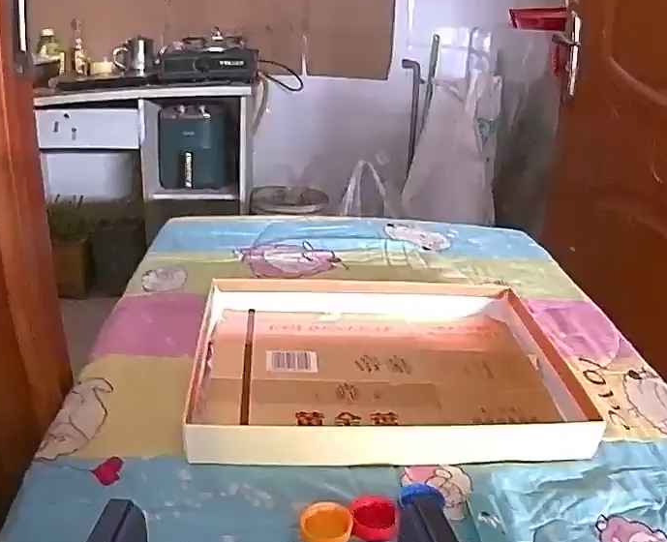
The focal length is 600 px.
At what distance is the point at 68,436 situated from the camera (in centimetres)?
37.9

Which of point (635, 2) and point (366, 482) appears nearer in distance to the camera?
point (366, 482)

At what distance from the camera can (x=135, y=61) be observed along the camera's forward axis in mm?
2085

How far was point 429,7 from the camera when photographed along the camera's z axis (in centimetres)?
218.0

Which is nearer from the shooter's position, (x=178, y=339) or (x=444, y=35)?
(x=178, y=339)

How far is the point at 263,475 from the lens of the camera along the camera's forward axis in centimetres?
36.9

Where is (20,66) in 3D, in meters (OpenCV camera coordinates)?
(-0.206, -0.147, 0.349)

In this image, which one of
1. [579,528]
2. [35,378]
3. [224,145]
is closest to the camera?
[579,528]

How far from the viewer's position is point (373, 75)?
2.266m

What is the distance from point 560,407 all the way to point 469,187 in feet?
4.258

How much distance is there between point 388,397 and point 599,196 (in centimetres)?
83.2

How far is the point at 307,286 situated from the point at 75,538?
1.106ft

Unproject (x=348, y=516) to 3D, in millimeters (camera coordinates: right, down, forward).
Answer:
(10, 142, 326)

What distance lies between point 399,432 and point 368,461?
0.031m

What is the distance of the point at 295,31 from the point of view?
7.151 feet

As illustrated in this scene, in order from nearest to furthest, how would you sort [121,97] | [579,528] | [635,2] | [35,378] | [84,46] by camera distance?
[579,528] < [35,378] < [635,2] < [121,97] < [84,46]

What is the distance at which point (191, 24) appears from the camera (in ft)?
6.992

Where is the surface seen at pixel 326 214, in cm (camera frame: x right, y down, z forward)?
(-2.3, -20.5, 214.7)

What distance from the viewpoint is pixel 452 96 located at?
71.19 inches

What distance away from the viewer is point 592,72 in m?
1.082

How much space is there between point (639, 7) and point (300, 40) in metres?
1.516

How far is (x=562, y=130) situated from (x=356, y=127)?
1169mm

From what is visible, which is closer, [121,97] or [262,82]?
[121,97]
